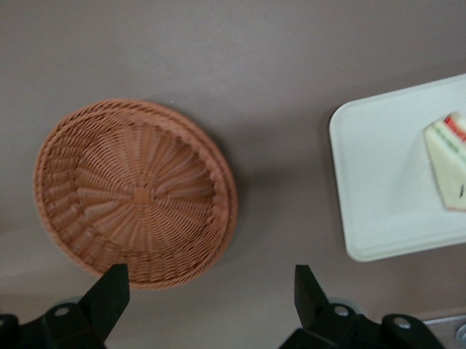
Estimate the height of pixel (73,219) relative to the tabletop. About 1.0 in
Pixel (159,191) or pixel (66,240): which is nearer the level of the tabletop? Pixel (159,191)
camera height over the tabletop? About 16.5 in
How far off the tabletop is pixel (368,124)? About 0.0 in
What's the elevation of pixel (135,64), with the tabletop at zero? About 0.0 in
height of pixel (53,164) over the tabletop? About 1.7 in
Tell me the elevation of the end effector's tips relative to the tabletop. About 11.1 in
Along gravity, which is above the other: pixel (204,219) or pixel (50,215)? Pixel (50,215)
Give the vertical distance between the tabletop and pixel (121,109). About 2.3 in
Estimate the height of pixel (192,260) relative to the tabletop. About 1.5 in
